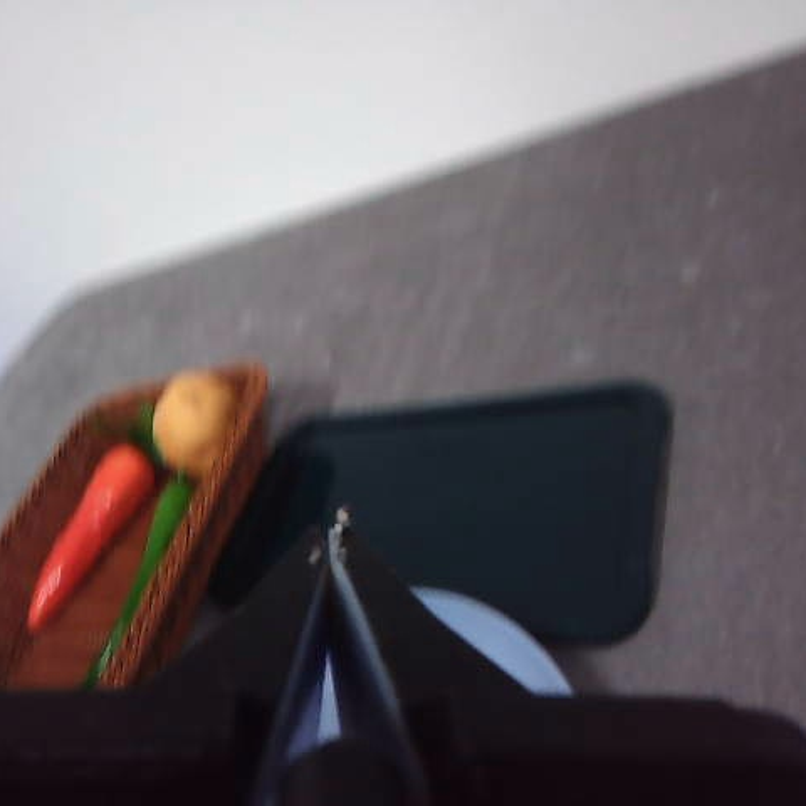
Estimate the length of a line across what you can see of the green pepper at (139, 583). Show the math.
Actual size ≈ 13.2 cm
Edge pixels: (105, 668), (183, 477)
Apparent size = √((183 - 105)² + (668 - 477)²) = 206 px
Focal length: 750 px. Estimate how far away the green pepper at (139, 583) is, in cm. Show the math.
Distance = focal length · actual size / apparent size = 750 · 13.2 / 206 = 48.1 cm
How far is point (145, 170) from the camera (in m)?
0.879
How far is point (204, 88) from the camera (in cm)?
78.2
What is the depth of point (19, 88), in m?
0.849
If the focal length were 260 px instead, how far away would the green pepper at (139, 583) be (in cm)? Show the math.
Distance = focal length · actual size / apparent size = 260 · 13.2 / 206 = 16.7 cm
